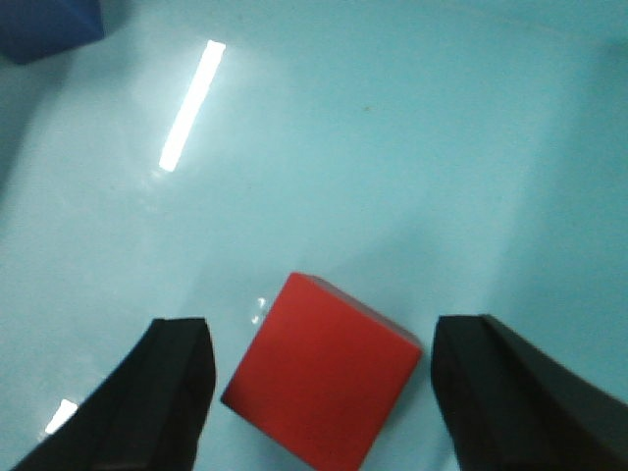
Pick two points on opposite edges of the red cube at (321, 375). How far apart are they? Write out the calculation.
Real span ≈ 3.4 cm
Opposite edges: (255, 338), (387, 413)
Span in pixels = sqrt((387 - 255)^2 + (413 - 338)^2) = 152 px
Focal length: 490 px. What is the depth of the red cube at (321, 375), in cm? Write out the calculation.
Depth = focal length * real span / span in pixels = 490 * 3.4 / 152 = 11.0 cm
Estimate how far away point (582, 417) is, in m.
0.07
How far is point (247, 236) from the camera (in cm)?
16.5
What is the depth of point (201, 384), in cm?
10.4
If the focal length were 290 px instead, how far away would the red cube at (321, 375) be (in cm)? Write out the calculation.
Depth = focal length * real span / span in pixels = 290 * 3.4 / 152 = 6.5 cm
